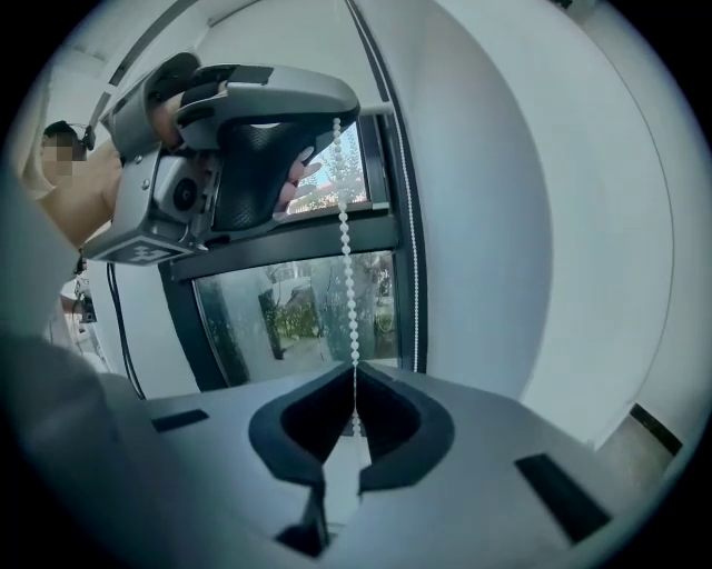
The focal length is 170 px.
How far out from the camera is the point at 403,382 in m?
0.076

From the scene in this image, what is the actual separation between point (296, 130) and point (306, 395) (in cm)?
13.9

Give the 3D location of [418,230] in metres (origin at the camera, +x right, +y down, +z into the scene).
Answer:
(0.104, -0.087, 0.267)

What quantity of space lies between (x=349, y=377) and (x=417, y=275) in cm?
22.7

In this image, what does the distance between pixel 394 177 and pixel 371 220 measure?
0.093 m

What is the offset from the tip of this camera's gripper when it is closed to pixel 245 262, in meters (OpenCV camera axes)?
(-0.263, -0.100, 0.256)

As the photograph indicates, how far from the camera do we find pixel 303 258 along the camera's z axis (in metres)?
0.350

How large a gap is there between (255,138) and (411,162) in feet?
0.859

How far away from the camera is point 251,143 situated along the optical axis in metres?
0.073

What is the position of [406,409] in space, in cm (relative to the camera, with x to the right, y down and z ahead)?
(2.1, 5.4, 6.0)

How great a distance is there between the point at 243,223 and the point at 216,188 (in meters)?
0.031

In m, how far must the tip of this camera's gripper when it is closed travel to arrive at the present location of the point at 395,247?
0.272

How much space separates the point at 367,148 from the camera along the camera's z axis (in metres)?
0.282

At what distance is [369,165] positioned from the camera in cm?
28.8

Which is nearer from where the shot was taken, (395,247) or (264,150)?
(264,150)

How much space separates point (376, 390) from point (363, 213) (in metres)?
0.305

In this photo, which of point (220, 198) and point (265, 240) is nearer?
point (220, 198)

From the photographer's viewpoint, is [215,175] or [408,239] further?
[408,239]

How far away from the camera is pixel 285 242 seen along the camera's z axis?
0.344 meters

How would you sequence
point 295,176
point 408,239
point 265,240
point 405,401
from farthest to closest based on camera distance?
1. point 265,240
2. point 408,239
3. point 295,176
4. point 405,401

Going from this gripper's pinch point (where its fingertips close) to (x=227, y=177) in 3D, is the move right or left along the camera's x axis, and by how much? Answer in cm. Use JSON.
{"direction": "left", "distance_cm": 7.2}

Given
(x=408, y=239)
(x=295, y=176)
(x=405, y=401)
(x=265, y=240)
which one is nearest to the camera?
(x=405, y=401)

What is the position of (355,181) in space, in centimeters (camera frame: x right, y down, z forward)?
(-0.3, -22.5, 34.2)

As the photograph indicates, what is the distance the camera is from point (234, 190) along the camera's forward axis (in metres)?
0.081

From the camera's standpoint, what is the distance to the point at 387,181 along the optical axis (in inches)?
11.56

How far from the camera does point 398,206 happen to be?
0.290 meters

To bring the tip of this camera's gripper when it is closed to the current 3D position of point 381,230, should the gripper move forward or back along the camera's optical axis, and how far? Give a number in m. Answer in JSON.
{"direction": "forward", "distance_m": 0.217}
